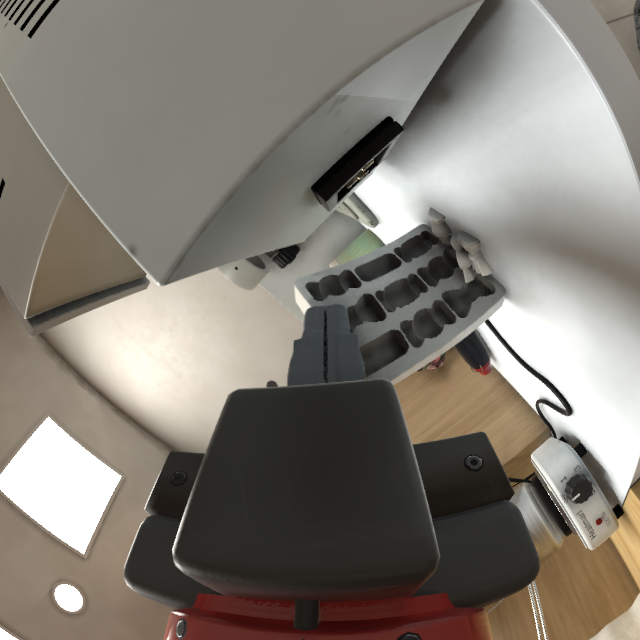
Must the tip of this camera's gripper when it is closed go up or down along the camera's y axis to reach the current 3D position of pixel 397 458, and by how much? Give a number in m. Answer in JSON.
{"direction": "down", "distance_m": 0.019}

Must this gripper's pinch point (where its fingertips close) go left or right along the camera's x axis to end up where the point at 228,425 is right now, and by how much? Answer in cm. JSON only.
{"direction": "left", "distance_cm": 1.9}

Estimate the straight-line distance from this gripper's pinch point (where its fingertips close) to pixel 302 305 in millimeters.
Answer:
24

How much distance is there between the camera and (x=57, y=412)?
113.5 centimetres

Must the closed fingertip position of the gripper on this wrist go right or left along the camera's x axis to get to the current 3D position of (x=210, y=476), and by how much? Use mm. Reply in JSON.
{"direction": "left", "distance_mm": 19}

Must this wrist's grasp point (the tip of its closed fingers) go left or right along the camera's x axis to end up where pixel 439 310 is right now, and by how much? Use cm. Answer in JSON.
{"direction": "right", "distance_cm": 7.2}

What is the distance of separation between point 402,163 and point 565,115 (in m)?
0.117

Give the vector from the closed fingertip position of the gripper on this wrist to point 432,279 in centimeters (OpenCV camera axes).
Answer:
(7.4, -2.7, 1.8)

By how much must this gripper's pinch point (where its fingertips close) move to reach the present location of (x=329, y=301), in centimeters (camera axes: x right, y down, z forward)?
(0.2, -1.0, 0.7)

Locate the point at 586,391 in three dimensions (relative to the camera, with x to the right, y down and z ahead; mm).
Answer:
(168, 45, 122)

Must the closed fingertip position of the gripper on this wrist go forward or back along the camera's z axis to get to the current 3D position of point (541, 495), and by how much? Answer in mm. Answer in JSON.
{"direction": "forward", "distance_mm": 41}

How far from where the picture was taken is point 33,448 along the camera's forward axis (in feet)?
2.801

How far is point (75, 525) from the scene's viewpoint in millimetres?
778

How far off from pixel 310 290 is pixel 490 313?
120 millimetres

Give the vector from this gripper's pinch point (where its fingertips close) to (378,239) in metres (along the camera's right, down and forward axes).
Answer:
(0.117, -0.165, 0.400)

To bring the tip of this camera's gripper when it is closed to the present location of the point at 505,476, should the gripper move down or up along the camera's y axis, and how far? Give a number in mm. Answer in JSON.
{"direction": "down", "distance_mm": 34}

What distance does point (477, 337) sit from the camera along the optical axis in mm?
391

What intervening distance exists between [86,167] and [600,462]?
36.4 cm

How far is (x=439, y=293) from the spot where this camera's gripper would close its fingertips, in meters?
0.073

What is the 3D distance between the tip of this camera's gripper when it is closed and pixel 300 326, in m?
1.181
